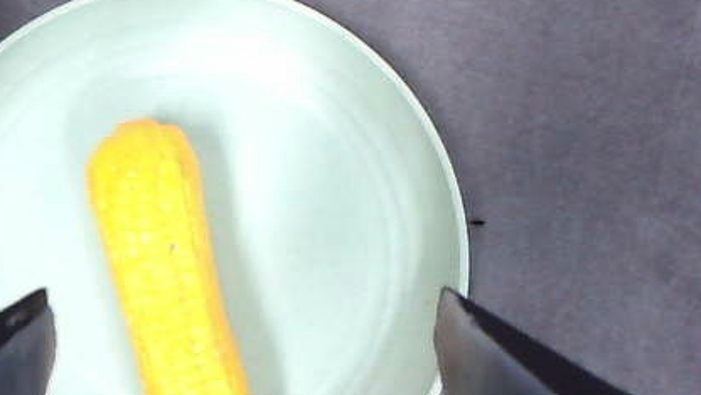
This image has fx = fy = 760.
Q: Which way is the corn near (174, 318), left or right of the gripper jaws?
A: Left.
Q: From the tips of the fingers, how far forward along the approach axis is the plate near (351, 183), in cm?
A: Approximately 15 centimetres.
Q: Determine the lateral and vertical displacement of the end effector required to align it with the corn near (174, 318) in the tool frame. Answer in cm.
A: Left 2 centimetres, down 6 centimetres.
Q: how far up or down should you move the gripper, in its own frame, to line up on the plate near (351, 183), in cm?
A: Down 4 centimetres.
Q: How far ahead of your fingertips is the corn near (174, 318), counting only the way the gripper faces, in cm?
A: Approximately 10 centimetres.
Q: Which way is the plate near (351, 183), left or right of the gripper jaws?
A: Right.
